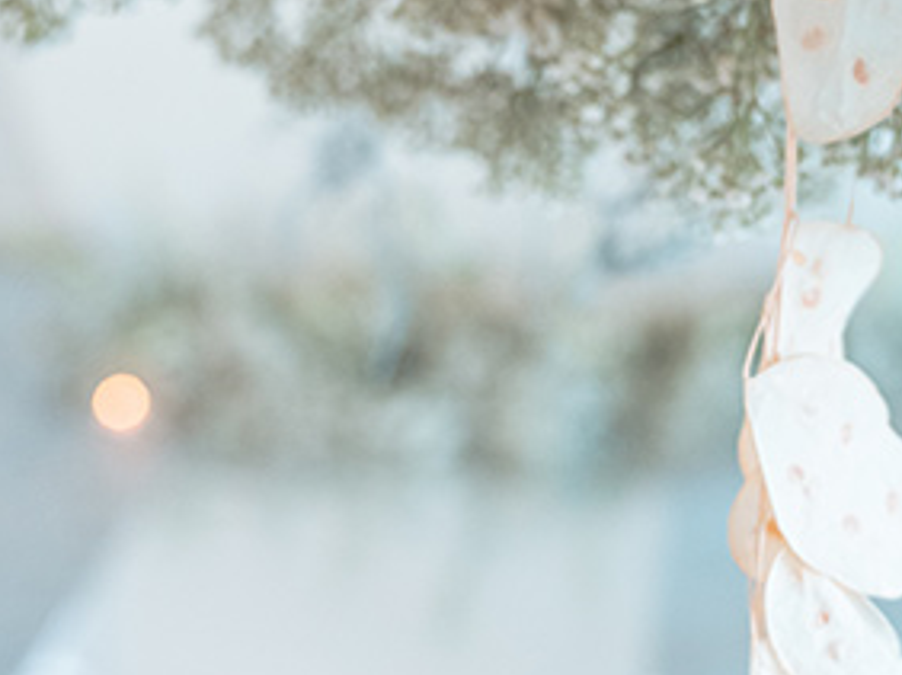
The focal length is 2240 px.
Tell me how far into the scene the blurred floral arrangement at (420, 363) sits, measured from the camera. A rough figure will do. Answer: 389 cm
